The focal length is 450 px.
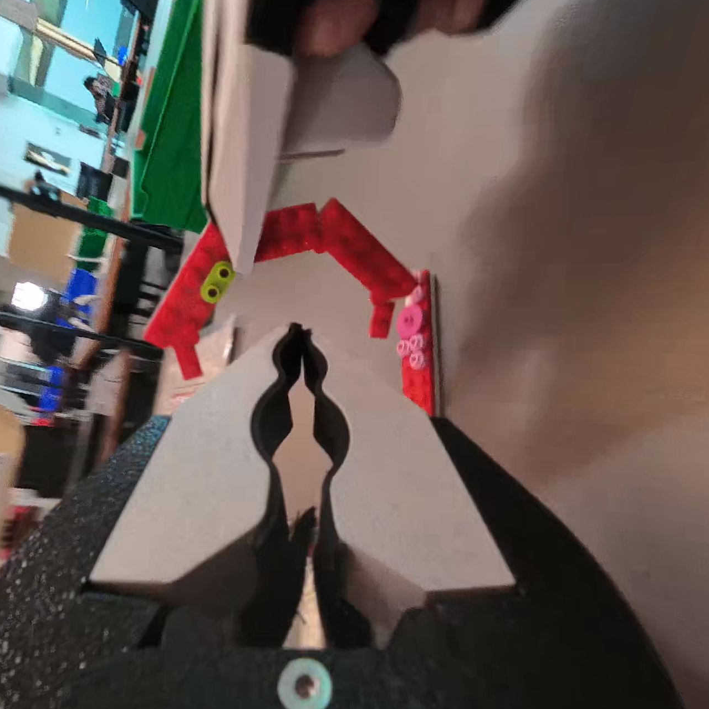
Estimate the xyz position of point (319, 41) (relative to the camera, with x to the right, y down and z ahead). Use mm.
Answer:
(-12, -86, 128)

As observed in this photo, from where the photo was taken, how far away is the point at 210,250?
0.151m

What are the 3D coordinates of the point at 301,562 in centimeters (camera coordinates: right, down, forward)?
(-3.2, 11.7, 24.1)

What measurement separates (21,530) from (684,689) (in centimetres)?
263.0

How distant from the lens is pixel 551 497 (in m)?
0.153

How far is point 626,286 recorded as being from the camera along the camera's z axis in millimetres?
153

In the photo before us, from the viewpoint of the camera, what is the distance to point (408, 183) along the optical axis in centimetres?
25.2

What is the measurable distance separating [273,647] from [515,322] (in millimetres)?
203

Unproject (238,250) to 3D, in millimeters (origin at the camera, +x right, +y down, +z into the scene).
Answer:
(-40, -34, 146)

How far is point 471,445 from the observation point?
0.091 metres

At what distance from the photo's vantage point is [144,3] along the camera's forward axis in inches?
172.70

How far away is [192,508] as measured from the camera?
0.071 meters

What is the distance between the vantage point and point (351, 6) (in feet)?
0.417

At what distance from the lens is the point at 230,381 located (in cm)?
10.3

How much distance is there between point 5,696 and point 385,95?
16.9cm
